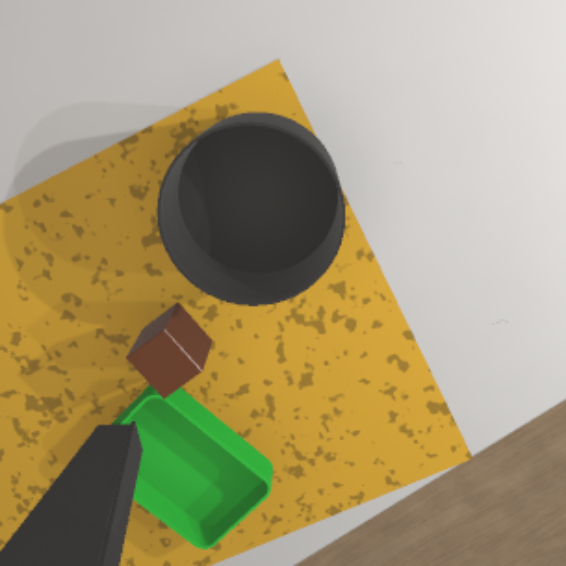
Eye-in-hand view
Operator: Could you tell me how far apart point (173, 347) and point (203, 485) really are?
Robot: approximately 121 millimeters
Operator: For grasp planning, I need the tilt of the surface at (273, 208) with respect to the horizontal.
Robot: approximately 0 deg
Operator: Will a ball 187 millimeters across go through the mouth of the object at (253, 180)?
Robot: no
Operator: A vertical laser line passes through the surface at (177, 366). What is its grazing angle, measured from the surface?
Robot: approximately 90 deg
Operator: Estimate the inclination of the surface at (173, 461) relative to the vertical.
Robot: approximately 90 deg
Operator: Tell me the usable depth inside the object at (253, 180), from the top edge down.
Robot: approximately 47 millimeters
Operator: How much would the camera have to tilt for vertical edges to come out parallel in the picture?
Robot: approximately 71 deg
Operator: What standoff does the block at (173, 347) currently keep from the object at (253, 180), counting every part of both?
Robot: approximately 34 millimeters
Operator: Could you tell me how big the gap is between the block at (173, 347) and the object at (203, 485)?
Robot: approximately 10 millimeters
